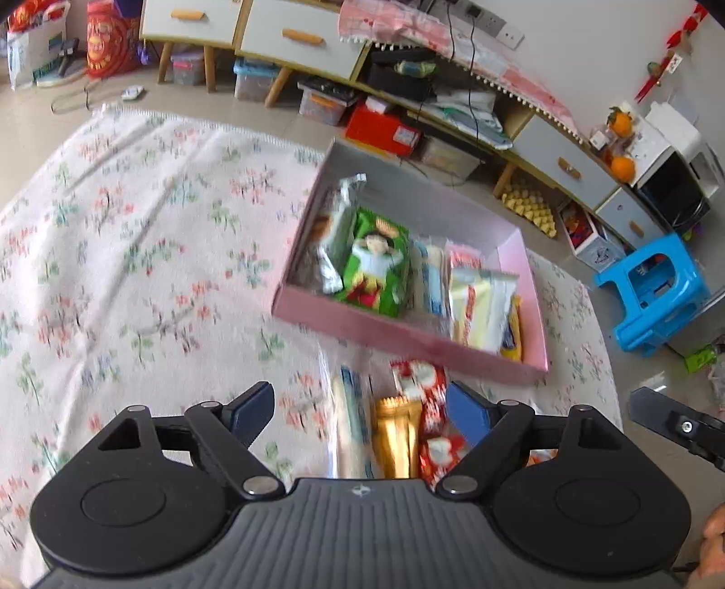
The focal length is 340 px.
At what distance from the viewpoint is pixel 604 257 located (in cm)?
120.0

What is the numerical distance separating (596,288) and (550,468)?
1498mm

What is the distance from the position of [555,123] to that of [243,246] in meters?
1.070

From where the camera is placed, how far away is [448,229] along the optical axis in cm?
39.3

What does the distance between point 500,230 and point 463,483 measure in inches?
15.46

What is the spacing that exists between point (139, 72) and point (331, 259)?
4.408ft

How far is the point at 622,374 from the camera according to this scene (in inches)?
39.30

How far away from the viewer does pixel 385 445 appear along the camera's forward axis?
22.1cm

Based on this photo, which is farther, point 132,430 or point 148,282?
point 148,282

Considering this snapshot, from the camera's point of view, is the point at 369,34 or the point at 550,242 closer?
the point at 369,34

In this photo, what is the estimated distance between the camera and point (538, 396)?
0.321 m

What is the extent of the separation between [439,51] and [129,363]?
1.012 m

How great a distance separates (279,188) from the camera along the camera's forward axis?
32.3cm

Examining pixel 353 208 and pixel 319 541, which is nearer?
pixel 319 541

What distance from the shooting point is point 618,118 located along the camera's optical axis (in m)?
0.823

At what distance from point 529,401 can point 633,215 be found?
4.239ft

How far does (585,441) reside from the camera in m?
0.078

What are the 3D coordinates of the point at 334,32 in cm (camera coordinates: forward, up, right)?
(71.6, 77.9, -7.1)

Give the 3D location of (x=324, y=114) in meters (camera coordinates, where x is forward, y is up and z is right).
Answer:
(0.986, 0.640, -0.116)

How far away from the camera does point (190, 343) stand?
218mm

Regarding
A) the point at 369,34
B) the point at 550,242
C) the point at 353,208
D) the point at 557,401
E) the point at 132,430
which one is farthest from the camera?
the point at 550,242

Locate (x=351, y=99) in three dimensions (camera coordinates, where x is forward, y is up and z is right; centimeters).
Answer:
(91.5, 65.2, -2.4)

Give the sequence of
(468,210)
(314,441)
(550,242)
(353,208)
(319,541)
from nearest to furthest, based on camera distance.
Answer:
1. (319,541)
2. (314,441)
3. (353,208)
4. (468,210)
5. (550,242)
